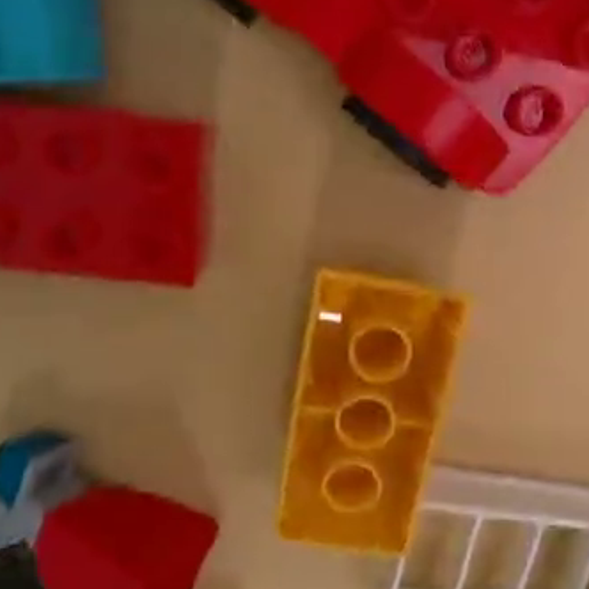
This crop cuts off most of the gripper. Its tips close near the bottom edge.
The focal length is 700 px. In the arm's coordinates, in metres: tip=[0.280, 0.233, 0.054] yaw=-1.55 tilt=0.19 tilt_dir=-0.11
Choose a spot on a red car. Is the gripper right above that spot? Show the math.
Red car: at (472, 18)
Where the gripper would land: (375, 411)
Offset right in the image ~ 0.019 m
Offset up in the image ~ 0.080 m
Image right, in the arm's axes = (cos(yaw), sin(yaw)) = (cos(-1.55), sin(-1.55)) = (0.021, -1.000)
Image up, in the arm's axes = (-sin(yaw), cos(yaw)) = (1.000, 0.021)
Move = offset right * image right + offset up * image up = 0.019 * (0.021, -1.000) + 0.080 * (1.000, 0.021) = (0.080, -0.017) m
Goal = tip + move = (0.280, 0.233) + (0.080, -0.017) = (0.360, 0.216) m
Distance to move = sqrt(0.080**2 + (-0.017)**2) = 0.082 m
Lined up (within 0.02 m)? 0.082 >= 0.02, so no
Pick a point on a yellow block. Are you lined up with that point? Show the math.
Yellow block: at (382, 337)
Where the gripper would land: (375, 411)
Offset right in the image ~ 0.001 m
Offset up in the image ~ 0.017 m
Image right, in the arm's axes = (cos(yaw), sin(yaw)) = (cos(-1.55), sin(-1.55)) = (0.021, -1.000)
Image up, in the arm's axes = (-sin(yaw), cos(yaw)) = (1.000, 0.021)
Move = offset right * image right + offset up * image up = 0.001 * (0.021, -1.000) + 0.017 * (1.000, 0.021) = (0.017, -0.001) m
Goal = tip + move = (0.280, 0.233) + (0.017, -0.001) = (0.297, 0.232) m
Distance to move = sqrt(0.017**2 + (-0.001)**2) = 0.017 m
Lined up (within 0.02 m)? 0.017 < 0.02, so yes
